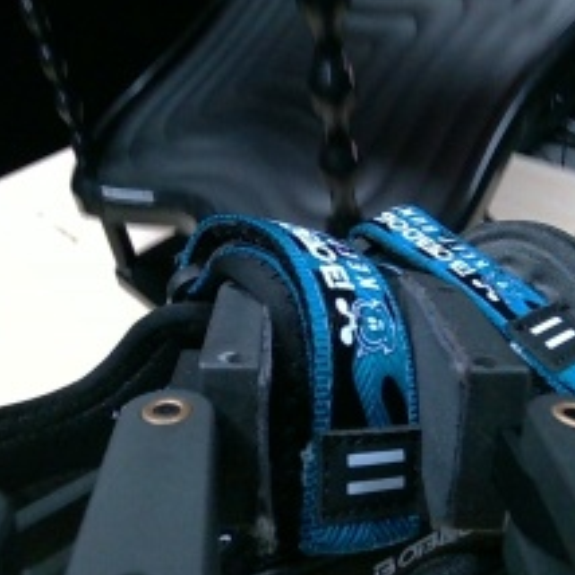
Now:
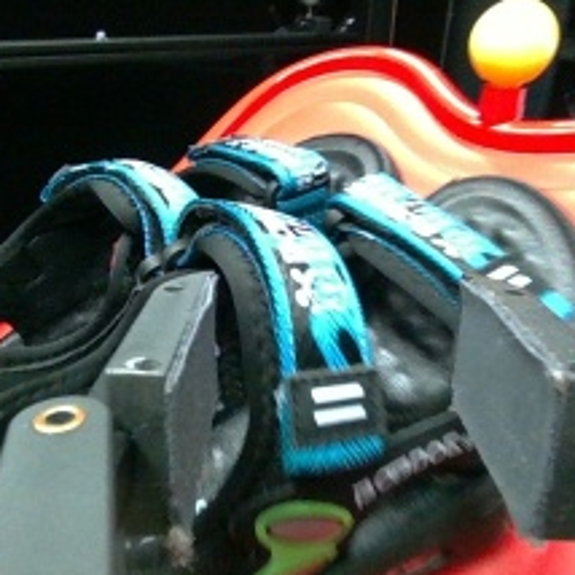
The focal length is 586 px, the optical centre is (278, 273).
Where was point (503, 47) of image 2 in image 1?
out of view
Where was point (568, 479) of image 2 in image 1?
on the gripper
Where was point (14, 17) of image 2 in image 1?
out of view
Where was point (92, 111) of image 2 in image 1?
out of view
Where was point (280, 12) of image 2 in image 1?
out of view
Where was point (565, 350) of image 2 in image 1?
on the gripper
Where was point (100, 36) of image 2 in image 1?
out of view
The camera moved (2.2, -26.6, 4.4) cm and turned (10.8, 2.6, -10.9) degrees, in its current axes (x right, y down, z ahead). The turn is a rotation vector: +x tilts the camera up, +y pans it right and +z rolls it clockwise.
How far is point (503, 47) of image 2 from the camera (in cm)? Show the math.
Match in image 1: out of view, so can't triangulate
Depth ≈ 22.6 cm
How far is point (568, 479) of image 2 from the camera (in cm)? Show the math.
Match in image 1: it moves with the camera, so can't triangulate
Depth ≈ 7.3 cm
